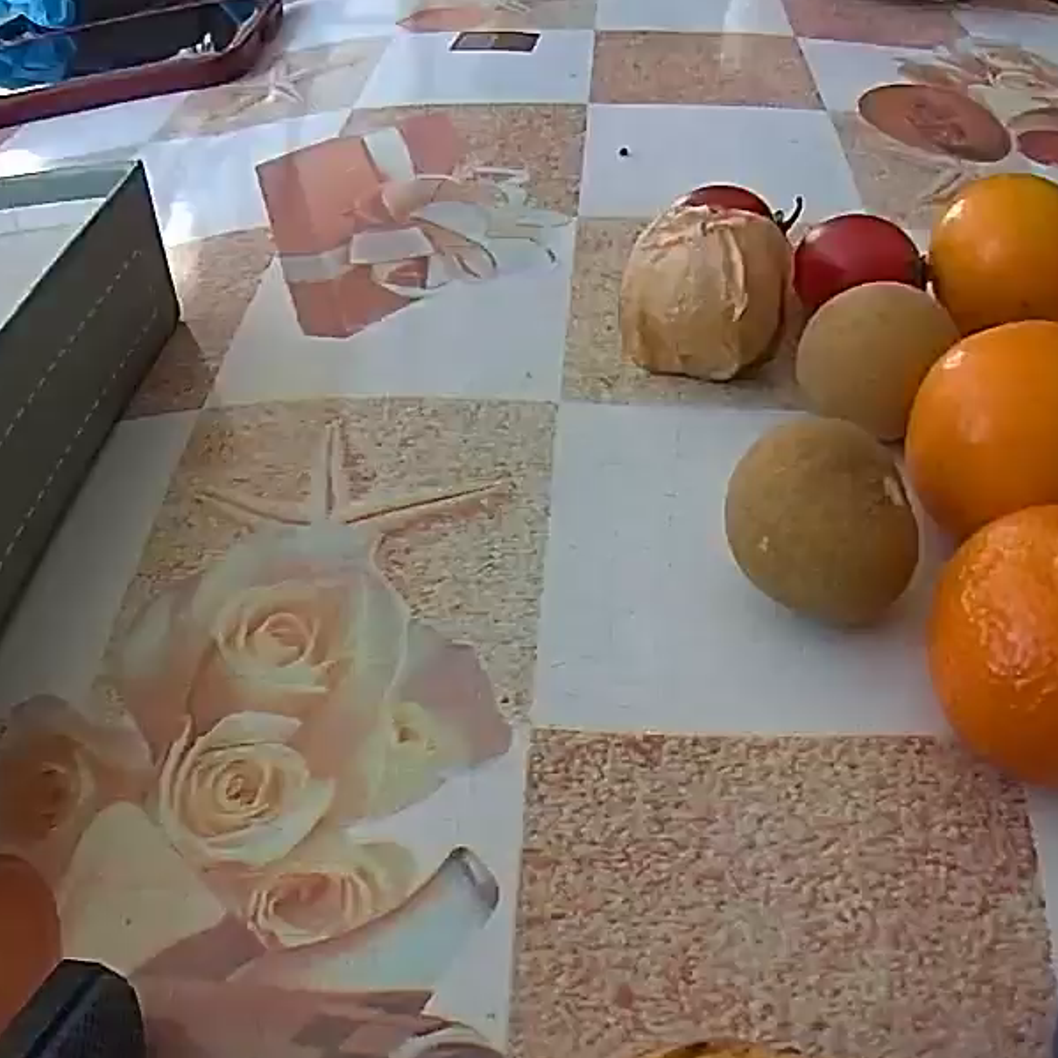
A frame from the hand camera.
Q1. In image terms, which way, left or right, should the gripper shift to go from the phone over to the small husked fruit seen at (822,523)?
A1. Right.

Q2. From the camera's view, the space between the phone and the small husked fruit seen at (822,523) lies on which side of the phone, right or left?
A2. Right.

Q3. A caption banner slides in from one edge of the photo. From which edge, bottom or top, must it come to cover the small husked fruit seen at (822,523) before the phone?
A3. Bottom.

